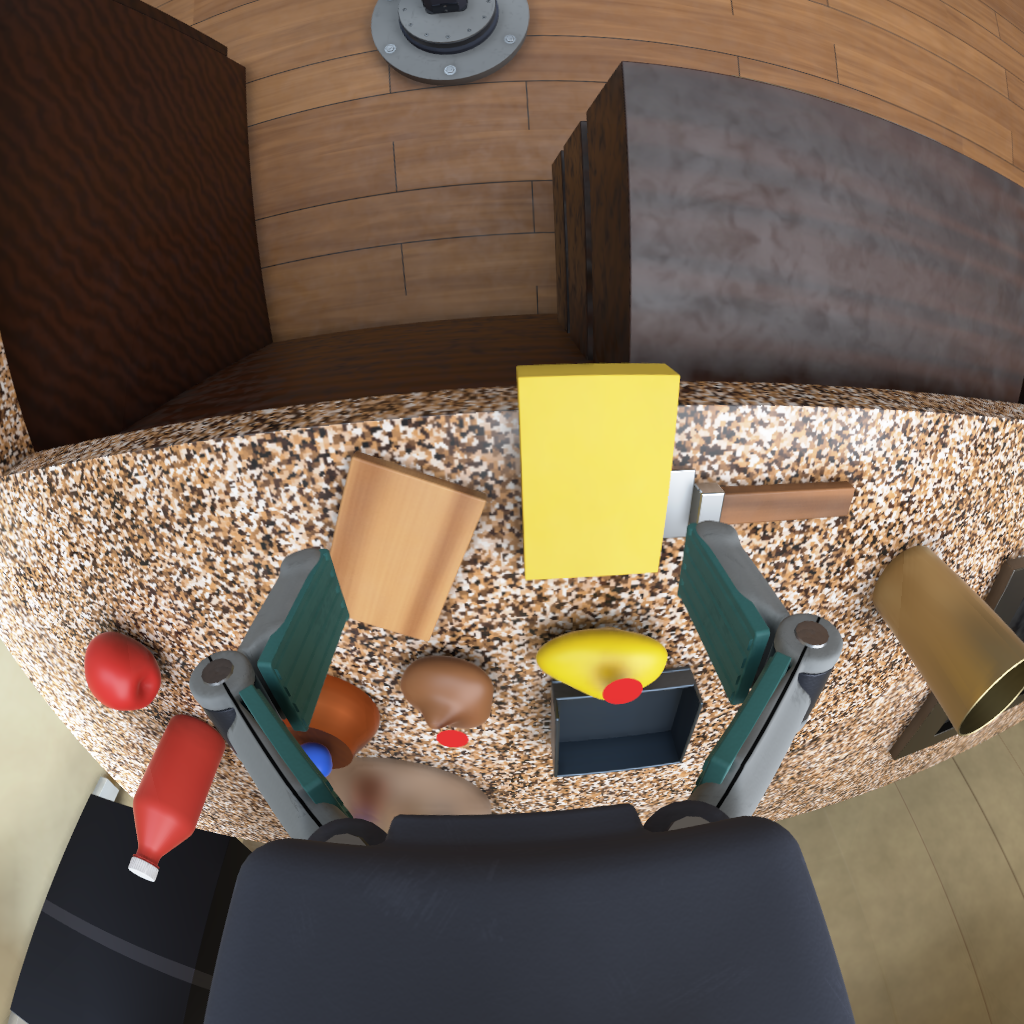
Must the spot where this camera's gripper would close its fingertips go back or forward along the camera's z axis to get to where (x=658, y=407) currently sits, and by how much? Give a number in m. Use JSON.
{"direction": "forward", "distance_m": 0.162}

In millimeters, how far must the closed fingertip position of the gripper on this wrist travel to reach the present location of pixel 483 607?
288

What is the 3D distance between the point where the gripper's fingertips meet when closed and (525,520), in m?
0.202

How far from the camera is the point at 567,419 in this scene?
30.1 centimetres

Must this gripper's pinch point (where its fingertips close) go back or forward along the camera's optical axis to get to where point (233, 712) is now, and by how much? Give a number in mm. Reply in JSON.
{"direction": "back", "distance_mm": 50}

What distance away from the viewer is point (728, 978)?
30 mm

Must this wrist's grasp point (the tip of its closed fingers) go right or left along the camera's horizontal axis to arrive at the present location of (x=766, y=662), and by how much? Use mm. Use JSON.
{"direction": "right", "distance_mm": 56}

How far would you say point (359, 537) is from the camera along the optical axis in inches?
14.32

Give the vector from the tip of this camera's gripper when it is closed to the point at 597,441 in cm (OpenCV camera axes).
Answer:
(5.4, -6.1, 17.3)

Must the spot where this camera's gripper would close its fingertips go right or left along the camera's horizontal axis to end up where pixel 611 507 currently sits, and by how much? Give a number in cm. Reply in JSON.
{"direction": "right", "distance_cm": 6.8}

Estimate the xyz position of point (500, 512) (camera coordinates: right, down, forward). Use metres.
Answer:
(-0.009, 0.000, 0.369)

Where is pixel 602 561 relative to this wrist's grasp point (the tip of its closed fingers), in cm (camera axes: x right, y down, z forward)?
(6.6, 1.9, 22.0)

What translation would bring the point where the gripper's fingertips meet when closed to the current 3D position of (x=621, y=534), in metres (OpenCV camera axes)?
(0.077, -0.001, 0.209)

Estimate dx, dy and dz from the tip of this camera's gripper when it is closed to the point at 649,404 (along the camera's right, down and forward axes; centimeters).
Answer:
(8.6, -8.3, 16.1)

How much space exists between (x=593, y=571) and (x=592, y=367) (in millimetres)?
146

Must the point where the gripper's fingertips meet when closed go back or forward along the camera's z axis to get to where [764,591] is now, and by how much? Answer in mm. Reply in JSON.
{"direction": "back", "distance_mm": 34}

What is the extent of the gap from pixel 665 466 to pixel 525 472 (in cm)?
9.3

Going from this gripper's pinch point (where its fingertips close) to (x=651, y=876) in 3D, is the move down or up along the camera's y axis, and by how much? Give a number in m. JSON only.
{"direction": "down", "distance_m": 0.023}

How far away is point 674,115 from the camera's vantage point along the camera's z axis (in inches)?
12.98

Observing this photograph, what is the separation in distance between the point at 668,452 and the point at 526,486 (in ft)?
0.314
